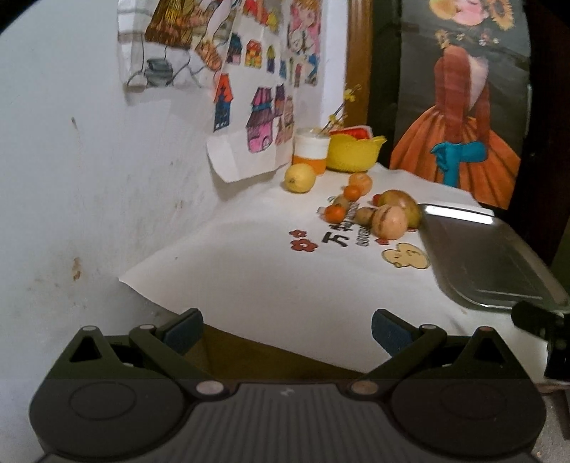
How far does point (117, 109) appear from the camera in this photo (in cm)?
17.2

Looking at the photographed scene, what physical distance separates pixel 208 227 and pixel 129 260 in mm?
115

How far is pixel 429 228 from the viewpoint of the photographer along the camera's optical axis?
1.156 ft

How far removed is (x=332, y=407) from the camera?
50 millimetres

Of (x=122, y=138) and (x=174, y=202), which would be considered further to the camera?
(x=174, y=202)

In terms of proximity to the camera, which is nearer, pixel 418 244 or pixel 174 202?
pixel 174 202

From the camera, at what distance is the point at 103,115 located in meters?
0.161

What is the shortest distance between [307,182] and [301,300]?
11.50 inches

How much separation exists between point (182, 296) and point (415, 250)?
0.907 feet

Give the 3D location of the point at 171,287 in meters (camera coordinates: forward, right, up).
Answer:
(0.216, -0.102, -0.036)

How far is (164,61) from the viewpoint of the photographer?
197 millimetres

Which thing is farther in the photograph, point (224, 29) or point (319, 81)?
point (319, 81)

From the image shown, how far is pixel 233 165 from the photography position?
354 millimetres

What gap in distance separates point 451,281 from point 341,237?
0.479 feet

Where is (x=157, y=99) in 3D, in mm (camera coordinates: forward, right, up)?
(212, -129, 146)

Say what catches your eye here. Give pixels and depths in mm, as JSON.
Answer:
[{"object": "lemon", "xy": [300, 177], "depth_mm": 455}, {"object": "small oranges", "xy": [335, 213], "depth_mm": 359}]

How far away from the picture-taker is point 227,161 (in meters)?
0.340

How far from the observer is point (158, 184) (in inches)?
9.87
